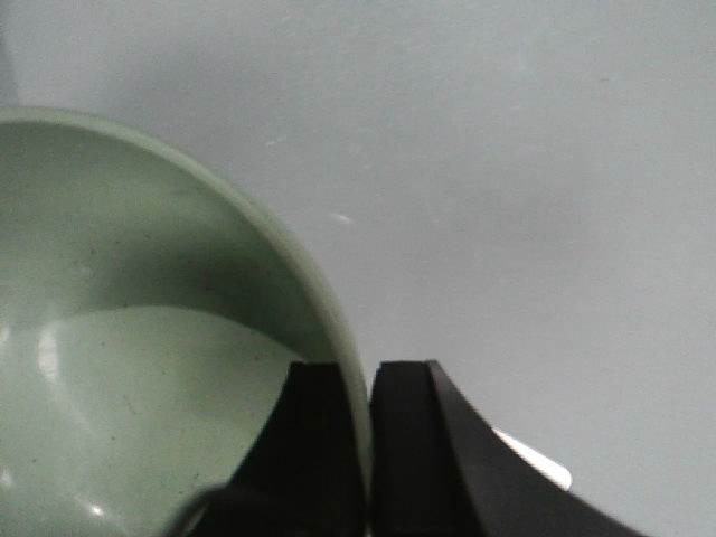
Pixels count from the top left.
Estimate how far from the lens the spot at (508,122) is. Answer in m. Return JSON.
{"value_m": 0.211}
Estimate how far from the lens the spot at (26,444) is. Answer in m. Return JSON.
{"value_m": 0.154}
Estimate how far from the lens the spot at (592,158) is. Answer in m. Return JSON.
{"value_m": 0.207}
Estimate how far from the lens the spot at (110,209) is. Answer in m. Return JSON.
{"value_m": 0.150}
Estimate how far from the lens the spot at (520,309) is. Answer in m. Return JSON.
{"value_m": 0.210}
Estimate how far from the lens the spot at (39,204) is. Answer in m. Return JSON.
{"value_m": 0.147}
